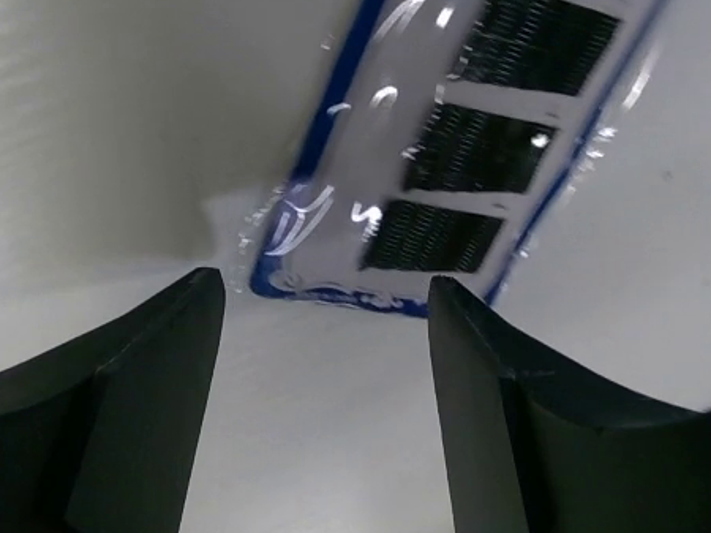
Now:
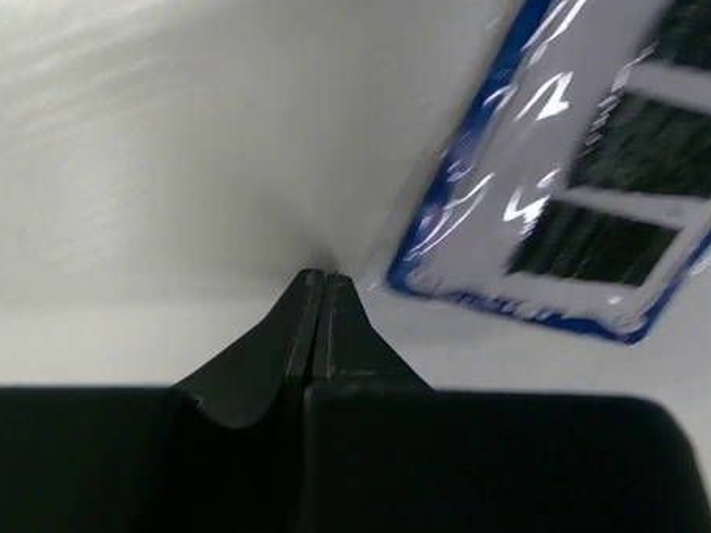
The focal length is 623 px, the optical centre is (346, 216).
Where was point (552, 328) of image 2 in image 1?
[404, 315]
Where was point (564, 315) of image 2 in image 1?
[417, 302]
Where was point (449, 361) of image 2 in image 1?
[315, 354]
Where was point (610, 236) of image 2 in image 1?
[446, 230]
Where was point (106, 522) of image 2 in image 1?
on the gripper
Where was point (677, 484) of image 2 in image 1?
on the gripper
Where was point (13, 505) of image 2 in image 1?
on the gripper
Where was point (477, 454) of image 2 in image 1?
on the gripper
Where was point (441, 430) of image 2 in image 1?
on the gripper
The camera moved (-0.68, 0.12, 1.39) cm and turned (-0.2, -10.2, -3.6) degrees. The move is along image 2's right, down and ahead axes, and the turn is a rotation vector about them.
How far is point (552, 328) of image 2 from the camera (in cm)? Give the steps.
Match in image 1: (404, 315)
Lens distortion: small
Without the rotation = (404, 315) rotated by (0.2, 10.2, 3.6) degrees = (512, 323)
Parallax in x = 512 - 552 = -40 px
Pixels from centre = 512 - 346 = 166 px
Depth = (focal length * move right - pixels from centre * move ahead) / parallax = (623 * (-0.68) - 166 * 1.39) / (-40) = (-423.64 - 230.74) / (-40) = -654.38 / (-40) = 16.4 cm
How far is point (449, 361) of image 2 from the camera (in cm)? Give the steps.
Match in image 1: (315, 354)
Lens distortion: small
Without the rotation = (315, 354) rotated by (0.2, 10.2, 3.6) degrees = (418, 354)
Parallax in x = 418 - 449 = -31 px
Pixels from centre = 418 - 346 = 72 px
Depth = (focal length * move right - pixels from centre * move ahead) / parallax = (623 * (-0.68) - 72 * 1.39) / (-31) = (-423.64 - 100.08) / (-31) = -523.72 / (-31) = 16.9 cm
